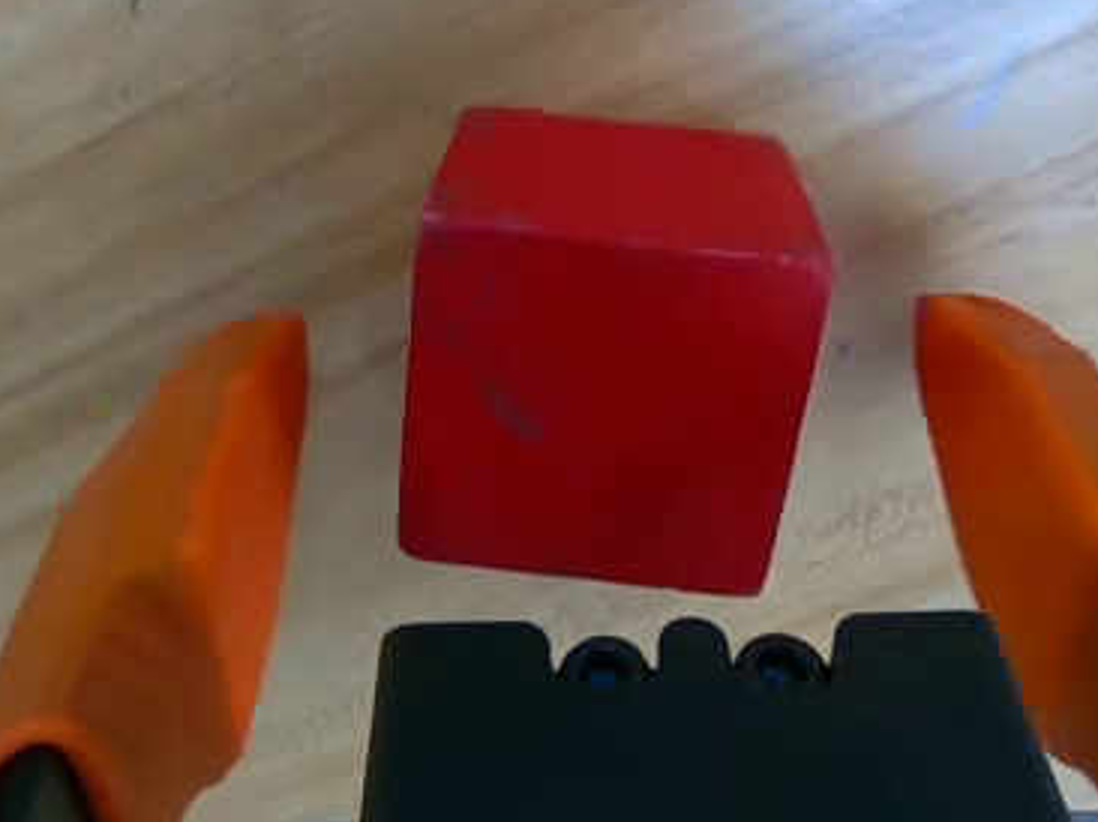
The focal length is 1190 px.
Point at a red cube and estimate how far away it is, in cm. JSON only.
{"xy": [610, 346], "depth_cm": 11.5}
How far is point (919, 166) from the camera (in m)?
0.15
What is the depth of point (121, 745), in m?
0.09
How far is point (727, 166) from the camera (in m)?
0.13
